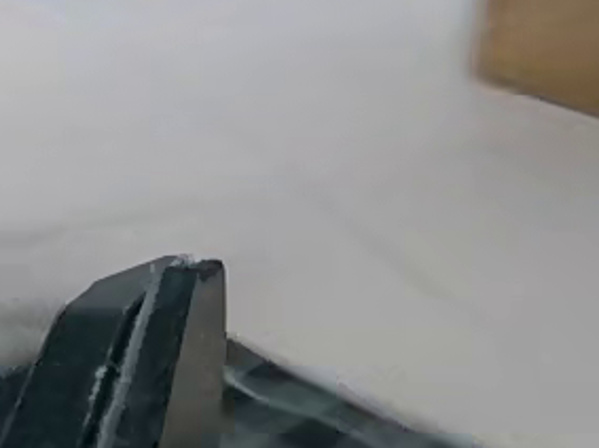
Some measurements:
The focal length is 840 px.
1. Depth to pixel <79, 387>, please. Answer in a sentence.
The camera sees pixel <79, 387> at a depth of 6.7 centimeters.
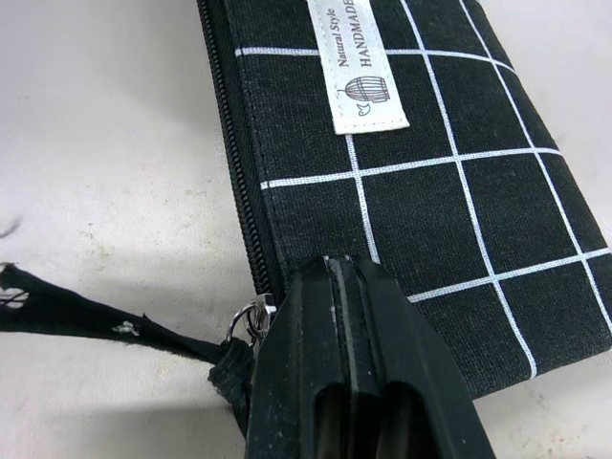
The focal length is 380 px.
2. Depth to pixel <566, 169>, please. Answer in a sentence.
The camera sees pixel <566, 169> at a depth of 14.9 centimeters.
